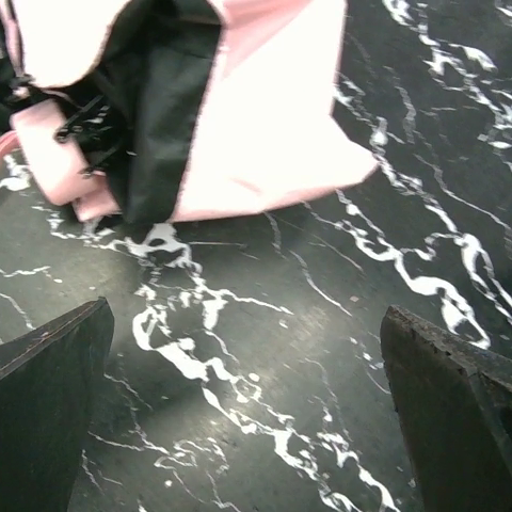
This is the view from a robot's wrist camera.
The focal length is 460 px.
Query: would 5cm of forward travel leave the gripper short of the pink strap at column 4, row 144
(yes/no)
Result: yes
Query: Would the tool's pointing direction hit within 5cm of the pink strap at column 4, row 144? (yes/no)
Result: no
